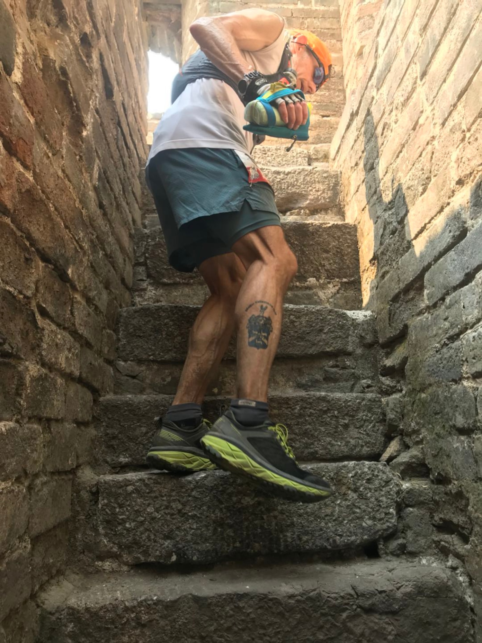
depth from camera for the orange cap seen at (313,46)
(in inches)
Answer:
81.1 inches
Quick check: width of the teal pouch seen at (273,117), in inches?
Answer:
4.7 inches
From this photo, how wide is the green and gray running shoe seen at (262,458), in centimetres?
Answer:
12.5 centimetres
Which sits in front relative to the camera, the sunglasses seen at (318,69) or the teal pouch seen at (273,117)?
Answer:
the teal pouch
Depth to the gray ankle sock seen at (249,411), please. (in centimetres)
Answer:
133.7 centimetres
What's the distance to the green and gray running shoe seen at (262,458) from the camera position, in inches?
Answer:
49.5 inches
